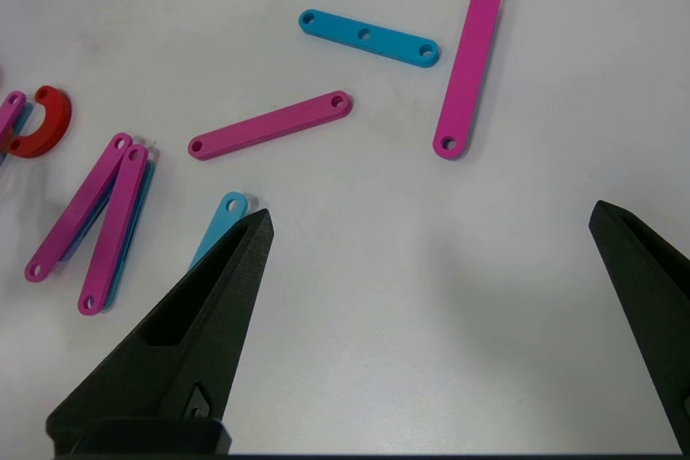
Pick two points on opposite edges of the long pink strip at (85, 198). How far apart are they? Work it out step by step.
Physical size ≈ 12.9 cm
Endpoints: (30, 281), (128, 136)
Size in pixels = √((128 − 30)² + (281 − 136)²) = 175 px
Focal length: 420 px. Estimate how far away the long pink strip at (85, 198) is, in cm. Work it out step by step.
Depth = focal length × physical size ÷ size in pixels = 420 × 12.9 ÷ 175 = 31.0 cm
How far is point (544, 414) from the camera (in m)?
0.21
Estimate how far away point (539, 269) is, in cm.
23.6
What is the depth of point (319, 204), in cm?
27.9
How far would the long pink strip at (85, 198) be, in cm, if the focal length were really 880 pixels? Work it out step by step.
Depth = focal length × physical size ÷ size in pixels = 880 × 12.9 ÷ 175 = 64.9 cm
